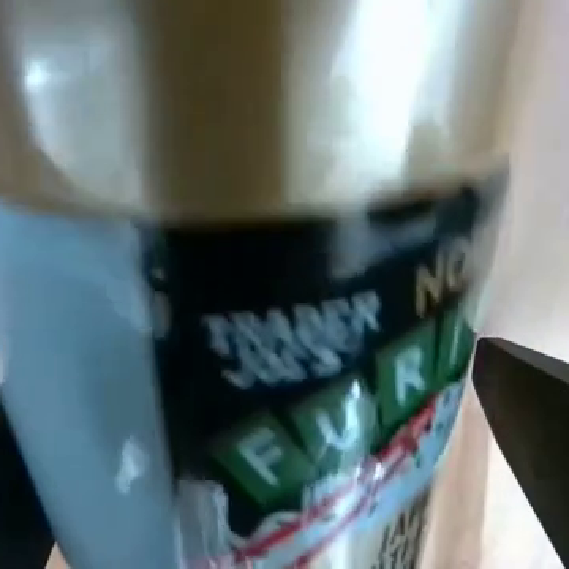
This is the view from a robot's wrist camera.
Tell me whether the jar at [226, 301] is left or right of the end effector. Left.
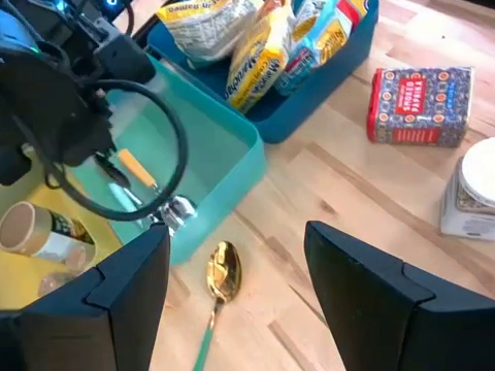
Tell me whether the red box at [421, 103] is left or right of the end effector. Right.
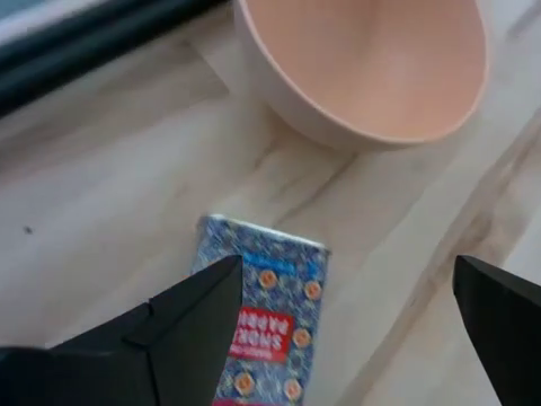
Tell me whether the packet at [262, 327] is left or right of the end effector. Left.
